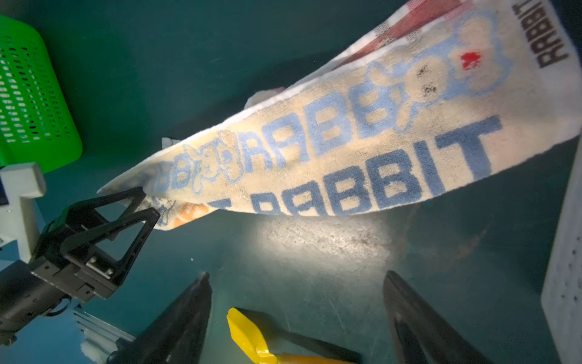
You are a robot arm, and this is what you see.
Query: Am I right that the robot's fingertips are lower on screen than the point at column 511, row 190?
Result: Yes.
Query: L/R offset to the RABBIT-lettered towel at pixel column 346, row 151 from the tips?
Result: 4.9 cm right or so.
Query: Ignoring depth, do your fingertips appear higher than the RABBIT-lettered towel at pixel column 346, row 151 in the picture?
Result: No.
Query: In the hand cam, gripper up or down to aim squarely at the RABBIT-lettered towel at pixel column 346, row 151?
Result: Up in the wrist-cam view.
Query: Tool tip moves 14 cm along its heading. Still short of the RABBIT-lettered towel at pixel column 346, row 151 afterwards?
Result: no
